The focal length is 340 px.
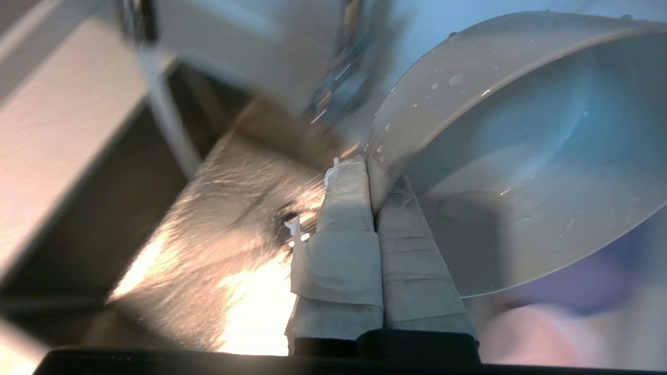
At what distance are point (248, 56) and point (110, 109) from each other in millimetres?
201

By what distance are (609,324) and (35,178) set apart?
70.1 cm

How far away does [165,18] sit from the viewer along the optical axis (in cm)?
49.4

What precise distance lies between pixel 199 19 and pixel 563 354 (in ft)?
2.063

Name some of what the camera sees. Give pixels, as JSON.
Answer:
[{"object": "wet white bowl", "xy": [521, 155]}]

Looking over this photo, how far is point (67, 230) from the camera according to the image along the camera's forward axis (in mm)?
440

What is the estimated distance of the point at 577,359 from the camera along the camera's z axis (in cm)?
34.9

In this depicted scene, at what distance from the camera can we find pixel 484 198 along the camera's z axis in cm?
17.7

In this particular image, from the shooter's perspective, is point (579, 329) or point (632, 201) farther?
point (579, 329)

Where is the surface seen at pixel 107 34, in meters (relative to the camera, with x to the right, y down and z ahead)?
(-0.329, -0.222, 0.486)

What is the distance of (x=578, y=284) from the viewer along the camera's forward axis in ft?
1.210

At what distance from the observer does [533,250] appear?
167 mm

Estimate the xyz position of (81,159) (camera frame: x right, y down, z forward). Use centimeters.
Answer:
(-32.9, -3.6, 43.6)

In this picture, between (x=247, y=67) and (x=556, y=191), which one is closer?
(x=556, y=191)

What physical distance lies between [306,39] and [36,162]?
0.394 metres

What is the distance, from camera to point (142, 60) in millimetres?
476

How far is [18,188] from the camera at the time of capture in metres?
0.426
